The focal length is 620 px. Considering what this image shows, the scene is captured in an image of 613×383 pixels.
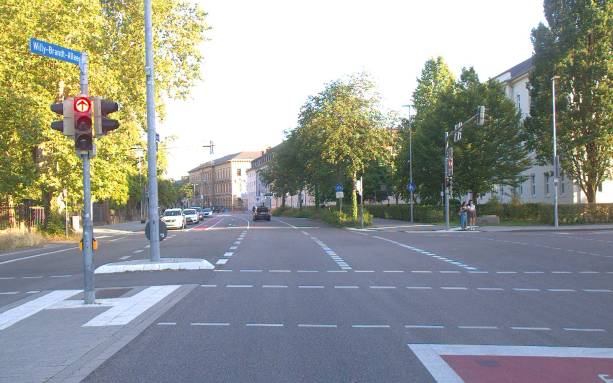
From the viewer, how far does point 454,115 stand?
4810cm

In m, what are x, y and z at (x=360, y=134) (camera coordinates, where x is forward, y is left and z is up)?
(42.76, -3.74, 3.73)

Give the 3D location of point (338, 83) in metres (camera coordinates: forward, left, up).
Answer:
(51.95, -2.70, 8.60)

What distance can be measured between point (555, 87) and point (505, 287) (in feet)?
110

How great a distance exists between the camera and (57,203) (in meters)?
36.7

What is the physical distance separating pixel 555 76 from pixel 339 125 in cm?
1481

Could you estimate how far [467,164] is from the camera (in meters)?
45.5

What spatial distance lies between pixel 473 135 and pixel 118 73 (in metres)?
24.9

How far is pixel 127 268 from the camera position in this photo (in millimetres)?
15261

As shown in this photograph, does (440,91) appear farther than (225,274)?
Yes

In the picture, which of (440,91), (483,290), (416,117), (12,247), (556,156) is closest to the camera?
(483,290)

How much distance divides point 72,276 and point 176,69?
27490mm

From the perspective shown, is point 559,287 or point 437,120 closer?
point 559,287

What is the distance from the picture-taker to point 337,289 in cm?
1152

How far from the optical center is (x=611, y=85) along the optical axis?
129 feet

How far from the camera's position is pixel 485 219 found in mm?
41666

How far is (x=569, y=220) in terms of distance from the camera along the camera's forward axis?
127 feet

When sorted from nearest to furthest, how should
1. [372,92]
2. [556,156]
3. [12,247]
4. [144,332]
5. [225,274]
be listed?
[144,332]
[225,274]
[12,247]
[556,156]
[372,92]

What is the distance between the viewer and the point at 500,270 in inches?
596

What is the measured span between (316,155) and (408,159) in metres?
10.6

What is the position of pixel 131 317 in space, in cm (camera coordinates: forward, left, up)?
(845, 242, -166)

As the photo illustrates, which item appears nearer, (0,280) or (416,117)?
(0,280)

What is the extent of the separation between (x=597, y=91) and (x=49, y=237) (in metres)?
33.5
